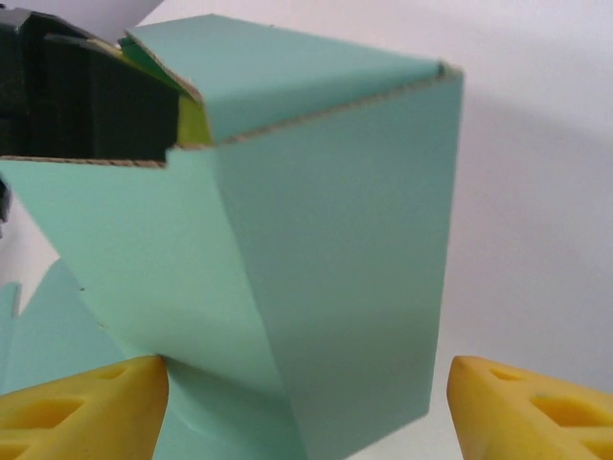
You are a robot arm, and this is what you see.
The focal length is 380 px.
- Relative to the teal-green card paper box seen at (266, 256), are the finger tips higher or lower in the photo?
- lower
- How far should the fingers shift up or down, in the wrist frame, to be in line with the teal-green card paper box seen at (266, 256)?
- up: 42 millimeters
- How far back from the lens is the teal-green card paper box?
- about 63 millimeters
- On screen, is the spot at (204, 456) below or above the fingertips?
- below
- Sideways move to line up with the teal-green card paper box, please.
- left: 8 millimeters
